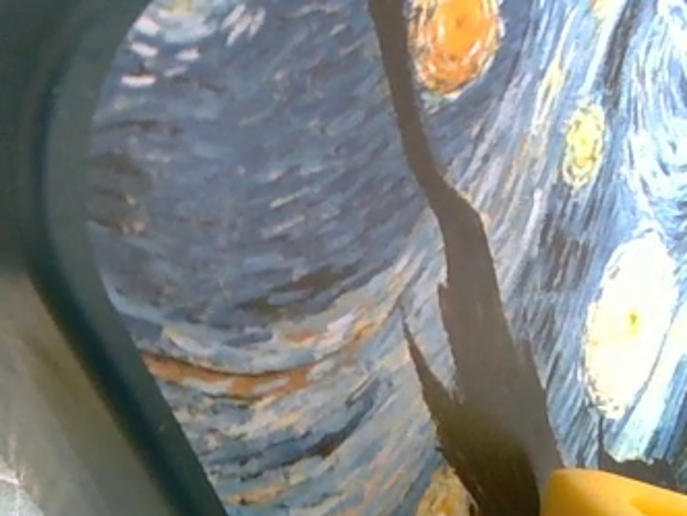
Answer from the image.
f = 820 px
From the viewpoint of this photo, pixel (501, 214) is 0.078 m away.
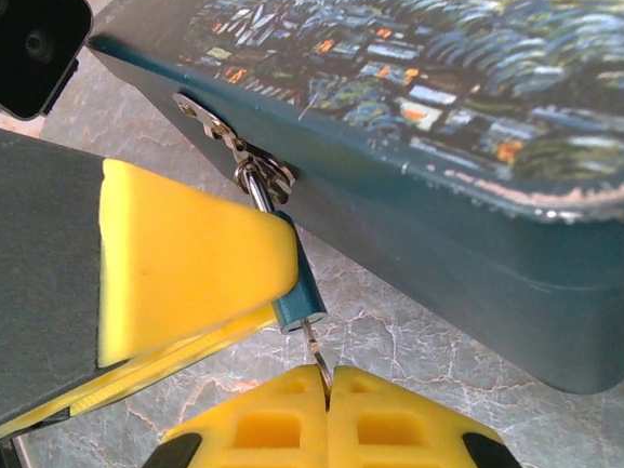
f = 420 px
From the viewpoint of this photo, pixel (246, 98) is 0.081 m away.
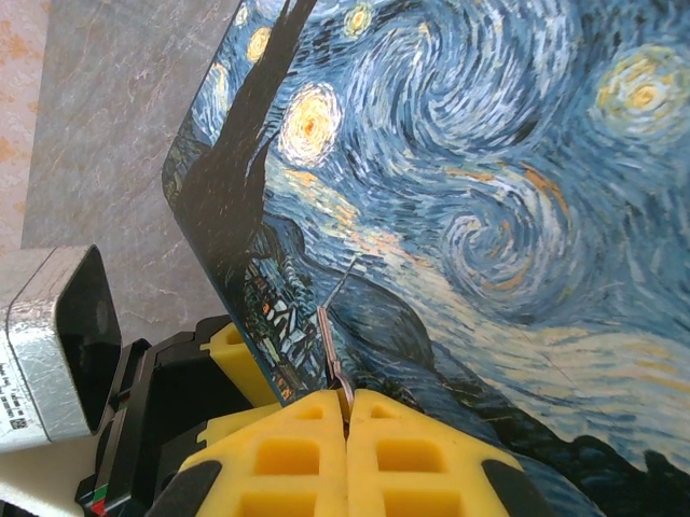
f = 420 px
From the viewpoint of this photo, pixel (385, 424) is 0.075 m away.
